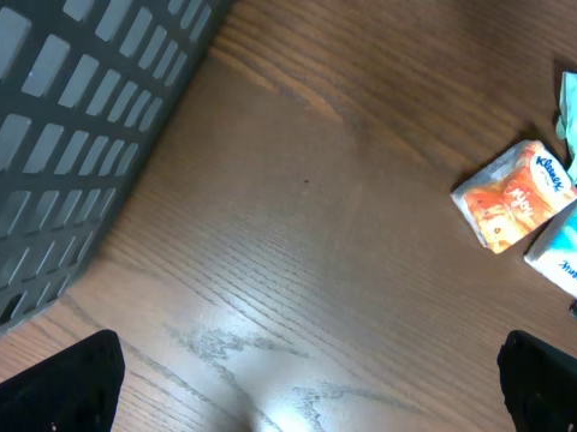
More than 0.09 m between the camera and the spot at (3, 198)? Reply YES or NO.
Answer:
YES
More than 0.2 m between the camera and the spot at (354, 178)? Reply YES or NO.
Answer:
YES
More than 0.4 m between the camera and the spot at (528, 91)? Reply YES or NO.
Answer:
NO
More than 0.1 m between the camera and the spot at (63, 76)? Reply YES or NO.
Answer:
YES
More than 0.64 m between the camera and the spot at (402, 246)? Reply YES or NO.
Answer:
NO
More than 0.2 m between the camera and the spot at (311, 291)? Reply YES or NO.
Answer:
YES
